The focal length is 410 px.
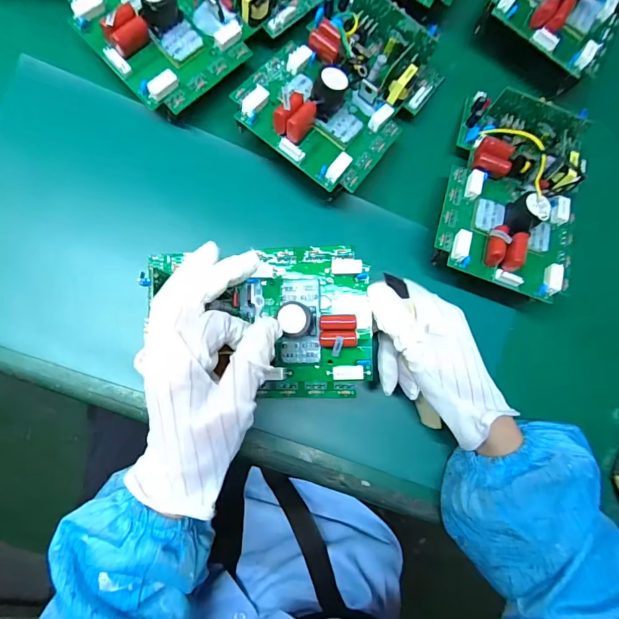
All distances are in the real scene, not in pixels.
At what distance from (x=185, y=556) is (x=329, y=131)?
0.316 metres

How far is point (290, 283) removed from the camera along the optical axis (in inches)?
12.36

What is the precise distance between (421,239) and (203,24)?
251 mm

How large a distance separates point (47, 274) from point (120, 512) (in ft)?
0.731

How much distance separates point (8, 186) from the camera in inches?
13.44

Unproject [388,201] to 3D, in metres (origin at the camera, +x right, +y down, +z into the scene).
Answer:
(0.070, -0.096, 0.376)

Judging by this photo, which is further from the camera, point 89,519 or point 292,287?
point 292,287

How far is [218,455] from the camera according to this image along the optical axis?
22.9cm

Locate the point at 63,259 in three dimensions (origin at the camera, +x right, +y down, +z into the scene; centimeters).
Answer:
(-21.8, -4.3, 35.9)

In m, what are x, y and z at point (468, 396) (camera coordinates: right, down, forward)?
(0.113, 0.063, 0.287)

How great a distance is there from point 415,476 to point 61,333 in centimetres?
32.8

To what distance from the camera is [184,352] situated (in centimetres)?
22.8

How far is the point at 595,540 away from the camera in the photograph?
11.70 inches

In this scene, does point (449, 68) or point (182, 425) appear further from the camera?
point (449, 68)

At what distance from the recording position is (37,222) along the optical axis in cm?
35.2

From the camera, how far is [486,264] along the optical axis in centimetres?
32.4

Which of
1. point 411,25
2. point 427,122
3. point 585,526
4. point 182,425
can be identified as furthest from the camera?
point 427,122

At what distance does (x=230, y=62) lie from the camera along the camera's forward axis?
34.6cm

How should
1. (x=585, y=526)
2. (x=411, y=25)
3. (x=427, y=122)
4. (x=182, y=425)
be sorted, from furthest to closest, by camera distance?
1. (x=427, y=122)
2. (x=411, y=25)
3. (x=585, y=526)
4. (x=182, y=425)

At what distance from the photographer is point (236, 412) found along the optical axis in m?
0.223

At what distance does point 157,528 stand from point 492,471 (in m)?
0.237

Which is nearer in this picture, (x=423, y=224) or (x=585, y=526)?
(x=585, y=526)

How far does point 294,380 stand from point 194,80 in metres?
0.250
